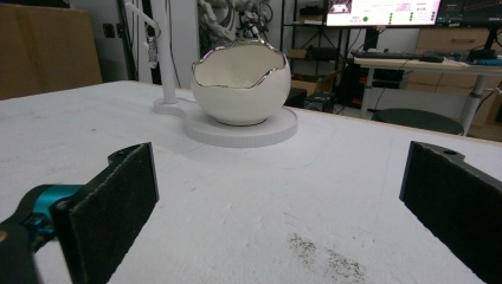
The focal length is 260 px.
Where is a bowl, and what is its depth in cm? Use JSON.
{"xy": [240, 73], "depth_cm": 38.7}
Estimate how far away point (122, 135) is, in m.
0.34
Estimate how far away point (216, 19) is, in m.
2.77
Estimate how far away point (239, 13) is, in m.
2.95
